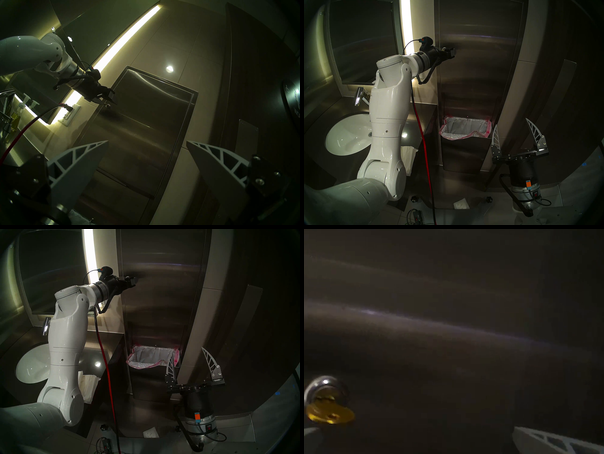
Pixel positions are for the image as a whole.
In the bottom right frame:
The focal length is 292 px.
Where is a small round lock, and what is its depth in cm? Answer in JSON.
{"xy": [326, 388], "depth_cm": 14.5}
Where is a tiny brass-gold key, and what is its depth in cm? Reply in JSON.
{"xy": [330, 414], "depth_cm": 13.9}
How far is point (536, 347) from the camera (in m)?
0.212
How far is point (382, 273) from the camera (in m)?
0.150
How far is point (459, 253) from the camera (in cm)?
16.8
